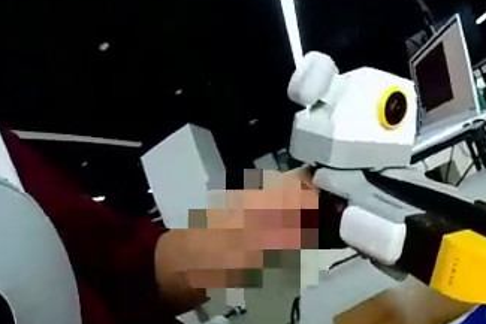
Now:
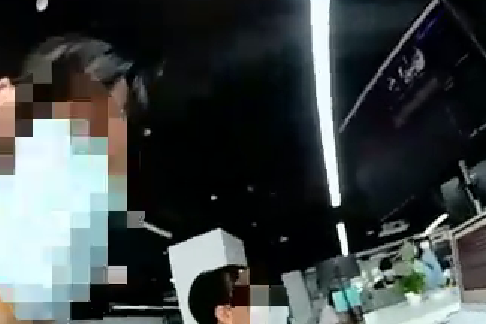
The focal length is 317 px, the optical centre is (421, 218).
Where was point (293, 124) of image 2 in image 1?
[248, 7]
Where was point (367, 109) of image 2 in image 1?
out of view
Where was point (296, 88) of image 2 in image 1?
out of view
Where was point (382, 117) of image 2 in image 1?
out of view
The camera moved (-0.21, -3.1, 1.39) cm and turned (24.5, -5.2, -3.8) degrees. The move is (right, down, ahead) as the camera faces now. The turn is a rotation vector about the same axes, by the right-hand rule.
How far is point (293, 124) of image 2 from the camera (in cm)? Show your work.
In image 1: (248, 7)
Lens distortion: too large to triangulate
Depth ≈ 309.0 cm
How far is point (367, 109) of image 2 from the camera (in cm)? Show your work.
In image 1: out of view, so can't triangulate
Depth ≈ 97.0 cm
